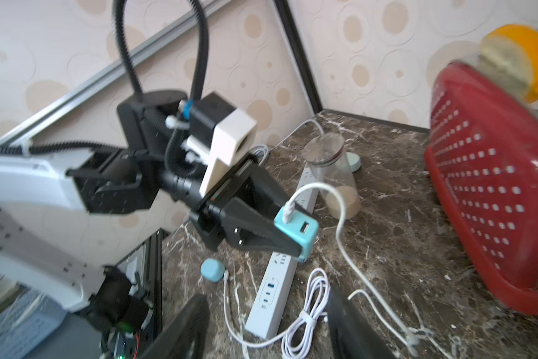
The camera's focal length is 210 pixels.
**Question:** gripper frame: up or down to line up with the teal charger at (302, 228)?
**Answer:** Down.

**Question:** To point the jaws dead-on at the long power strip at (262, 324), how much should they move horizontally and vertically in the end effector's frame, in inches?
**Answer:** Left 0.3in, down 9.5in.

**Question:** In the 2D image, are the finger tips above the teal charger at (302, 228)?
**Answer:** No.

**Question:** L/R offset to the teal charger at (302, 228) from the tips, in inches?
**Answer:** Right 1.2in.

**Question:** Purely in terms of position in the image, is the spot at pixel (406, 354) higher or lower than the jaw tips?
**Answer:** Lower.

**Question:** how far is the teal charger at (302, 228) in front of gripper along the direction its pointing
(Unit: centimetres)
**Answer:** Approx. 9.4cm.

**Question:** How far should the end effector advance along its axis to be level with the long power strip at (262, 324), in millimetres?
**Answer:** Approx. 138mm.

